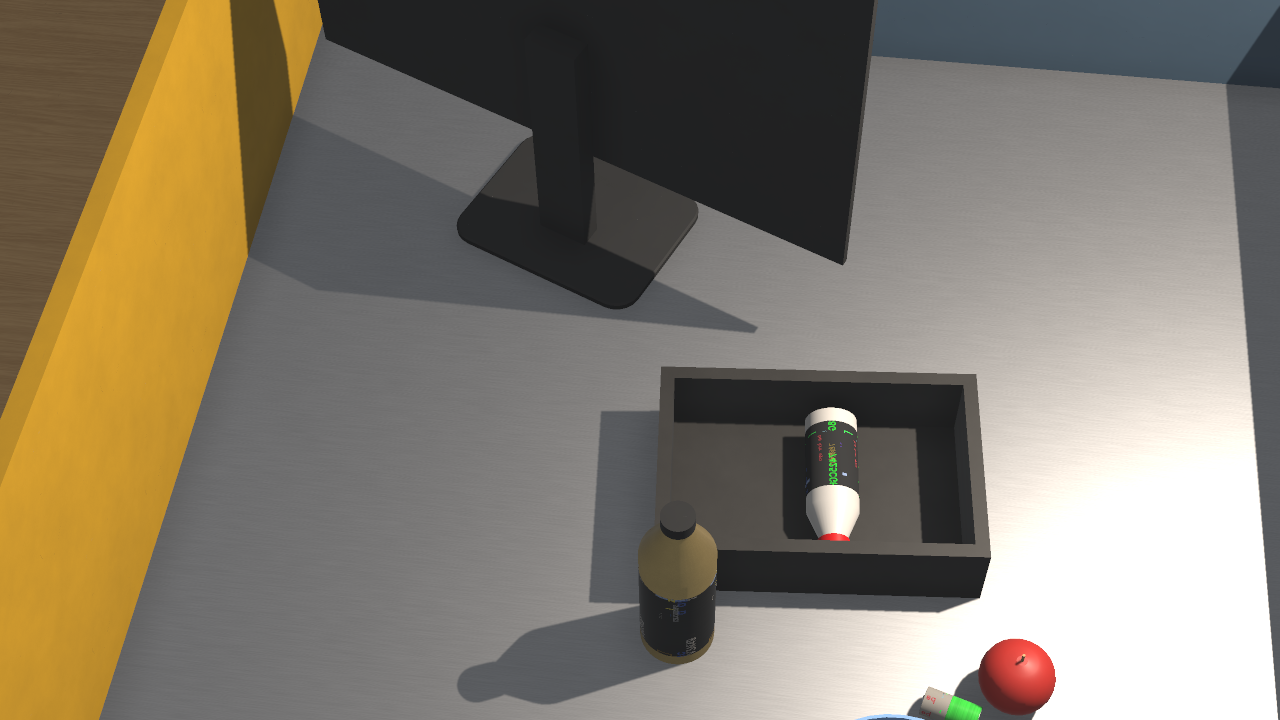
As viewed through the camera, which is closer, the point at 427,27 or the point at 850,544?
the point at 850,544

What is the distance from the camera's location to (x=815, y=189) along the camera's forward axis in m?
1.726

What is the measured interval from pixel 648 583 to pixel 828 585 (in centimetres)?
20.8

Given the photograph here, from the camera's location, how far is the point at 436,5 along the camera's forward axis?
183.1 centimetres

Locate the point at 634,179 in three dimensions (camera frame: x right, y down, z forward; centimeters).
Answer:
(-0.6, -19.5, 200.5)

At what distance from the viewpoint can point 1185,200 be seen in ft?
6.530

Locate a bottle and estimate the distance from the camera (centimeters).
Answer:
(832,473), 173.1 centimeters

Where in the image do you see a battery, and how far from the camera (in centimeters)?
(947,706), 162.1 centimeters

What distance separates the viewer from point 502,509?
177.4 cm

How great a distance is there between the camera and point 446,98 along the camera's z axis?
2.093m

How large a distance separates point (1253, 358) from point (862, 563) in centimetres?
49.7

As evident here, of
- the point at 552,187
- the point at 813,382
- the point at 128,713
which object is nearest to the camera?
the point at 128,713

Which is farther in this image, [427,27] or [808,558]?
[427,27]

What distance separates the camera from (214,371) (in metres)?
1.875

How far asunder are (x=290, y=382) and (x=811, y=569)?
22.18 inches

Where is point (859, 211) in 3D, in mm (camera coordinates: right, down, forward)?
(235, -159, 1987)

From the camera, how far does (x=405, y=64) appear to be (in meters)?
1.934

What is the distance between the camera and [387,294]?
1930 mm

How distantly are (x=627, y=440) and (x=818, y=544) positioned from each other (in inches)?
9.79
